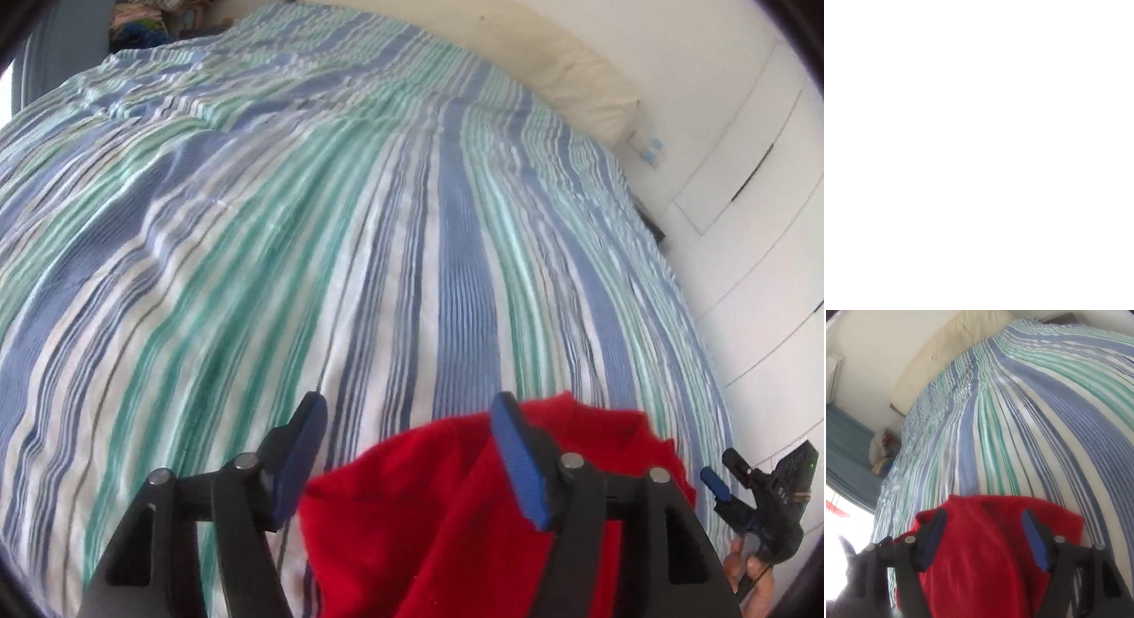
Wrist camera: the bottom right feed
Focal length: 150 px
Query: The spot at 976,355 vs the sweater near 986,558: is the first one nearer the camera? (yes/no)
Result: No.
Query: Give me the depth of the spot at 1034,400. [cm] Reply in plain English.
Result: The camera is separated from the spot at 1034,400 by 21.2 cm.
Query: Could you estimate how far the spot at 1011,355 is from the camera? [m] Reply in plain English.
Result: Relative to the camera, the spot at 1011,355 sits at a depth of 0.491 m.
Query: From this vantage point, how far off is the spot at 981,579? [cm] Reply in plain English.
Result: The distance from the camera to the spot at 981,579 is 11.7 cm.
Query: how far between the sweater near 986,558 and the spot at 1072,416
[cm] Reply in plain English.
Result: The Euclidean distance from the sweater near 986,558 to the spot at 1072,416 measures 19.5 cm.
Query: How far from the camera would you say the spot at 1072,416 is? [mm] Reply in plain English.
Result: The range from the camera to the spot at 1072,416 is 148 mm.
